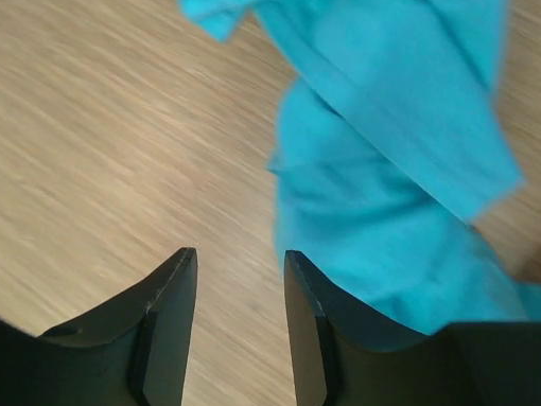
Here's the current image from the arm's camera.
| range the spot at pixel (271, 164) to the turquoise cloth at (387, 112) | 80 mm |
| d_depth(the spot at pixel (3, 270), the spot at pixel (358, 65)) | 142 mm |
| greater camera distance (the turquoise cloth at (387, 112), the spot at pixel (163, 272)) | the turquoise cloth at (387, 112) |
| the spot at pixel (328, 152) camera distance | 244 mm |
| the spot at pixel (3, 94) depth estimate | 340 mm |
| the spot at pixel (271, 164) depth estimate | 273 mm |
